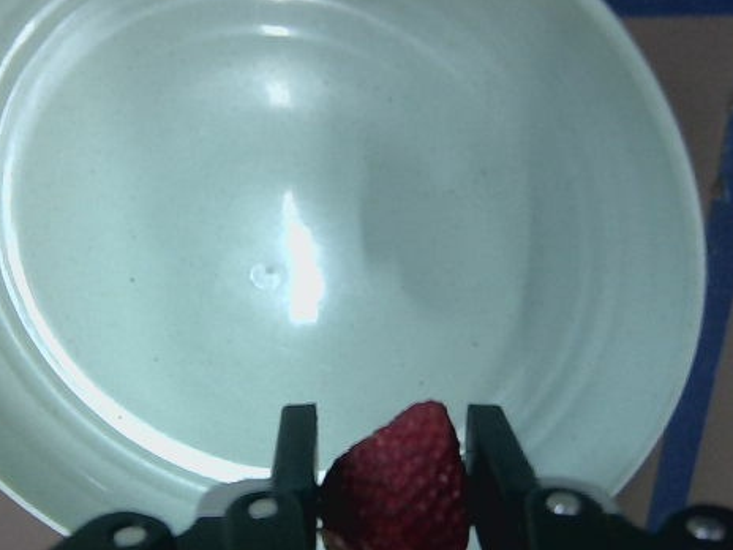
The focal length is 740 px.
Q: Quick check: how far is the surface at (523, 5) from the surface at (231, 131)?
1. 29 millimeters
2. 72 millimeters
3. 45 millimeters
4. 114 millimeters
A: 2. 72 millimeters
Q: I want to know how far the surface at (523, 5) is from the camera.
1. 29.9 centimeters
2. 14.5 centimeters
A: 2. 14.5 centimeters
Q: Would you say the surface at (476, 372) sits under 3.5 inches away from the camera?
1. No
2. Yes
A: 1. No
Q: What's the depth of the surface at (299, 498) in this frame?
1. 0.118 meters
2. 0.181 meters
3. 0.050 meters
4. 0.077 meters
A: 1. 0.118 meters
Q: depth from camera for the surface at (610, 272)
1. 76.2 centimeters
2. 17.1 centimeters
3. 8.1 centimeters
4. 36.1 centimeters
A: 2. 17.1 centimeters
